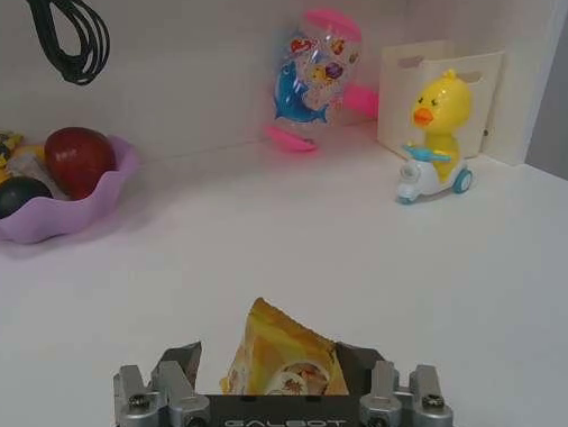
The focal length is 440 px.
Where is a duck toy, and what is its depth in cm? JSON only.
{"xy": [434, 169], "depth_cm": 43.9}
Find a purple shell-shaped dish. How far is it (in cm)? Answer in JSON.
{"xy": [43, 218], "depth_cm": 41.3}
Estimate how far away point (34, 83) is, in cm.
52.8
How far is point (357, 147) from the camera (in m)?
0.604
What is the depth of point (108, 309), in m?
0.350
